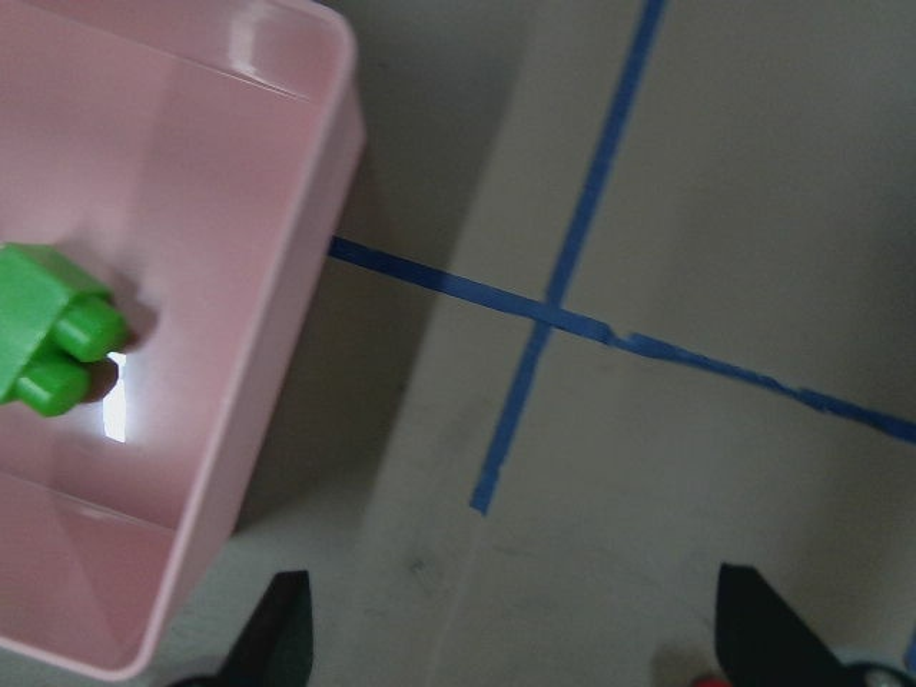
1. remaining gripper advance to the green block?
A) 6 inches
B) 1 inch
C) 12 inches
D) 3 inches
A
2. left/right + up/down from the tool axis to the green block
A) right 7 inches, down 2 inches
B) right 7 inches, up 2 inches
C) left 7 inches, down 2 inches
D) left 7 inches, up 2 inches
D
